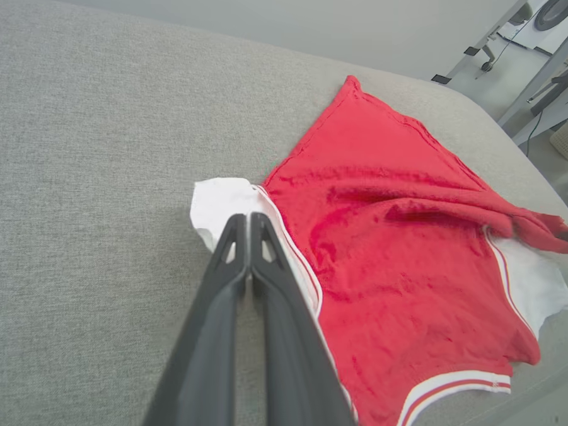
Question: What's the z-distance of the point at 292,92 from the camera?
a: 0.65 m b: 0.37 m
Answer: b

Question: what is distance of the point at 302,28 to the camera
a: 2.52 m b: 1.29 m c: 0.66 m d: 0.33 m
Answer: c

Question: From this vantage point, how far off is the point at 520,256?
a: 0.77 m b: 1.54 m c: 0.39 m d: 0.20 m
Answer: c

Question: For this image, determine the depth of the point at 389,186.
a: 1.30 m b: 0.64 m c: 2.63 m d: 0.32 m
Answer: d

